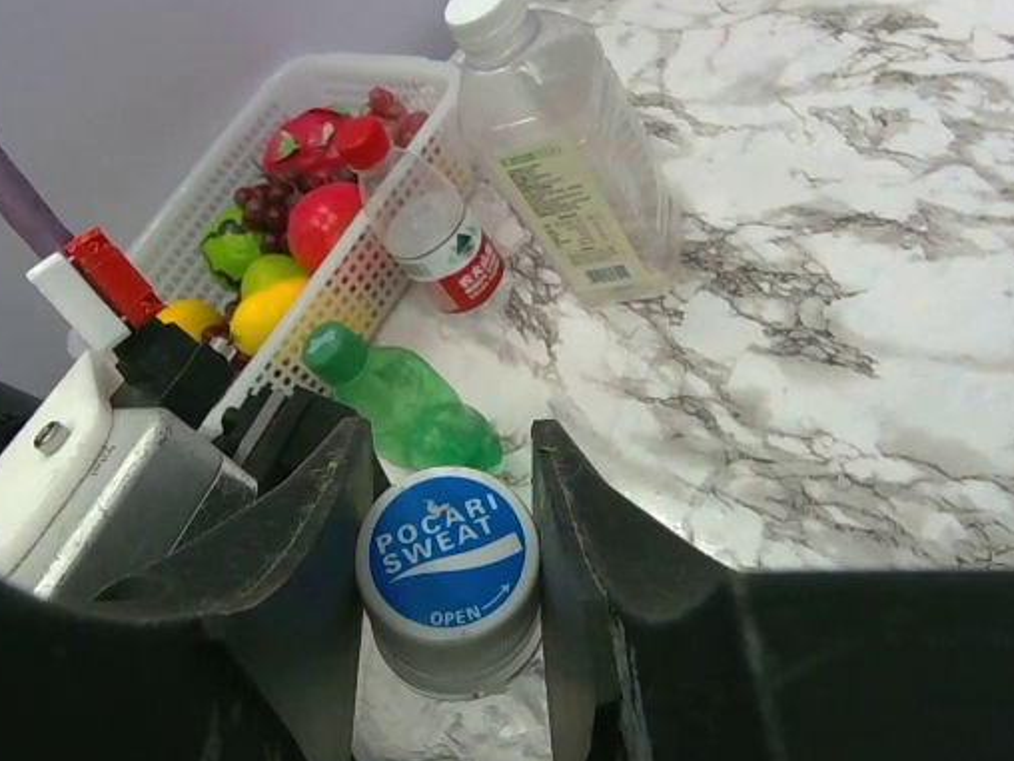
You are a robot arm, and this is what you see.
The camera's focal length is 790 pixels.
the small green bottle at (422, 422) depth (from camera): 45.4 centimeters
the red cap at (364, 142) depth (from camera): 47.6 centimeters
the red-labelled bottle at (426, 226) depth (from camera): 51.9 centimeters
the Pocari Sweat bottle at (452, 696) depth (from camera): 12.9 centimeters
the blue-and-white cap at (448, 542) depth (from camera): 12.2 centimeters
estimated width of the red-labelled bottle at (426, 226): 6.2 centimeters
